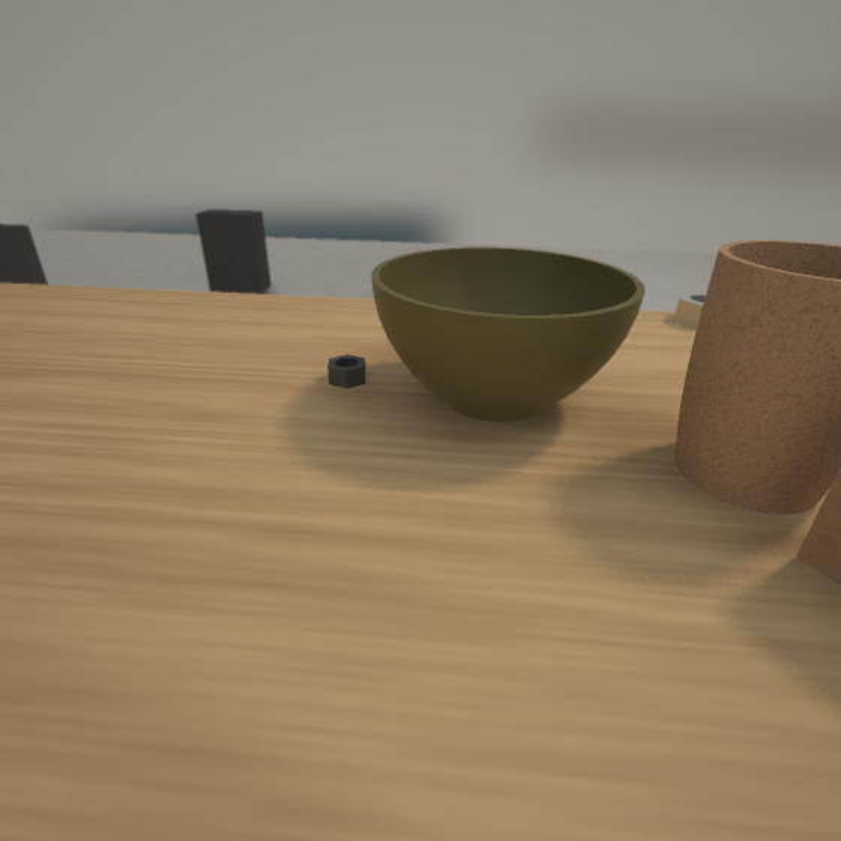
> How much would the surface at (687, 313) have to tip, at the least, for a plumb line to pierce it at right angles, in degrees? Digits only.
90
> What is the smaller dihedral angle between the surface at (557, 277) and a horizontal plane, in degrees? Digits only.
79
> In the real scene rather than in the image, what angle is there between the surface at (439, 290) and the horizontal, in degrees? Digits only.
70
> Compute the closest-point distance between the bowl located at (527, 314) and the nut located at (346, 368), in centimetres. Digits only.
2.5
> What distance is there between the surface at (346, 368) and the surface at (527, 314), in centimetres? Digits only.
10.5
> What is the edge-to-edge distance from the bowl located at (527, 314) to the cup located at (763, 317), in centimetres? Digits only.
2.3
